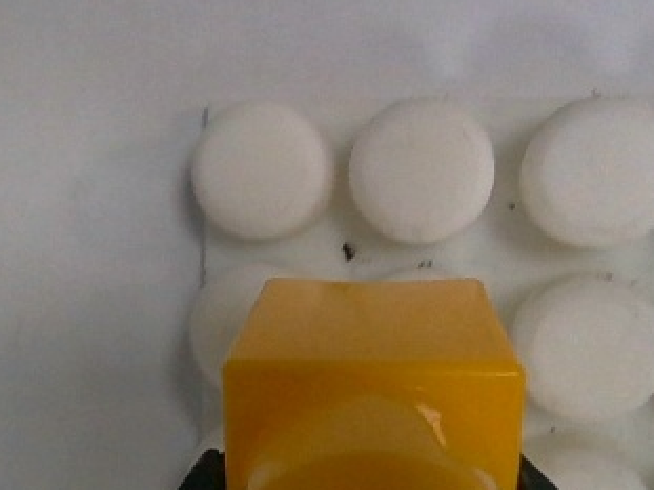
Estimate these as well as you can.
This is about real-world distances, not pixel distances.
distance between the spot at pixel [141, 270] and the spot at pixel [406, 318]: 10.3 centimetres
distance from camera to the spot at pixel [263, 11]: 18.5 centimetres
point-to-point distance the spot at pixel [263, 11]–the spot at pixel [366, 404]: 12.2 centimetres
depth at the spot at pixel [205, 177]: 16.6 centimetres
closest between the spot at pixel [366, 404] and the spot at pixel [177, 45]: The spot at pixel [366, 404]
